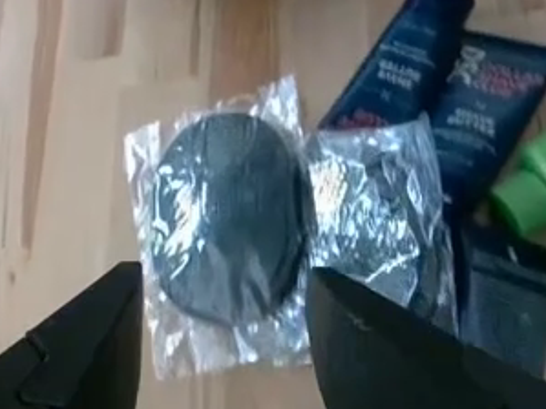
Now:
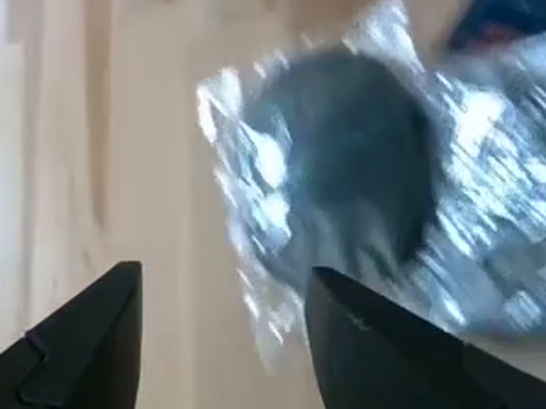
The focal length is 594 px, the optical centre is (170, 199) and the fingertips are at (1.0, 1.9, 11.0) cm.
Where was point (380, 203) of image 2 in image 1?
[262, 245]
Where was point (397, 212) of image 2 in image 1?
[276, 255]
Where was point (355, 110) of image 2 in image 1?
[249, 166]
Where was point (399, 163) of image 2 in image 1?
[279, 212]
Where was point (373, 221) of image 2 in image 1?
[253, 260]
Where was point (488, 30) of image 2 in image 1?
[356, 113]
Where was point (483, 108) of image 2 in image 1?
[346, 175]
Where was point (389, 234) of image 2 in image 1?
[267, 273]
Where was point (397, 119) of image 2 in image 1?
[281, 176]
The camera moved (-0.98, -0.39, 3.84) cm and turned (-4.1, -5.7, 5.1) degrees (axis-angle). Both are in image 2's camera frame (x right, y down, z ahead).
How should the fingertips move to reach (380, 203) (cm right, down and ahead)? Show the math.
In image 1: (262, 245)
Lens distortion: small
Without the rotation = (262, 245) rotated by (4.1, 5.7, -5.1) degrees = (325, 192)
Parallax in x = 325 − 380 = -55 px
Pixels from centre = 325 − 170 = 155 px
Depth = (focal length × move right − pixels from centre × move ahead) ÷ parallax = (594 × (-0.98) − 155 × 3.84) ÷ (-55) = (-582.12 − 595.2) ÷ (-55) = -1177.32 ÷ (-55) = 21.4 cm
Right of the camera = (x − centre x) × depth ÷ focal length = (380 − 170) × 21.4 ÷ 594 = 7.6 cm
Down from the camera = (y − centre y) × depth ÷ focal length = (203 − 199) × 21.4 ÷ 594 = 0.1 cm
Offset = (right, down, depth) − fingertips = (7.6, 0.1, 21.4) − (1.0, 1.9, 11.0) = (6.6, -1.8, 10.4) cm
Between the fingers? no
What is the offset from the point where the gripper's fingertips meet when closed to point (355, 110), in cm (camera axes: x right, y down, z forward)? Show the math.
In image 1: (249, 166)
Lens distortion: small
Without the rotation = (249, 166) rotated by (4.1, 5.7, -5.1) degrees = (306, 112)
Parallax in x = 306 − 355 = -49 px
Pixels from centre = 306 − 170 = 136 px
Depth = (focal length × move right − pixels from centre × move ahead) ÷ parallax = (594 × (-0.98) − 136 × 3.84) ÷ (-49) = (-582.12 − 522.24) ÷ (-49) = -1104.36 ÷ (-49) = 22.5 cm
Right of the camera = (x − centre x) × depth ÷ focal length = (355 − 170) × 22.5 ÷ 594 = 7.0 cm
Down from the camera = (y − centre y) × depth ÷ focal length = (110 − 199) × 22.5 ÷ 594 = -3.4 cm
Offset = (right, down, depth) − fingertips = (7.0, -3.4, 22.5) − (1.0, 1.9, 11.0) = (6.0, -5.3, 11.5) cm
Between the fingers? no
